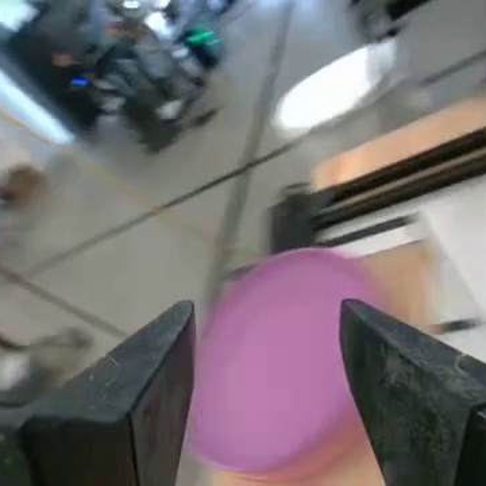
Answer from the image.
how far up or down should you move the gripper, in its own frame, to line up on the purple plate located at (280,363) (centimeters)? 14.9 down
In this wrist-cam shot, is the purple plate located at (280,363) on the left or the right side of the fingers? right
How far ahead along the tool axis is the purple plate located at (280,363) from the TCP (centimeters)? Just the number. 19.6
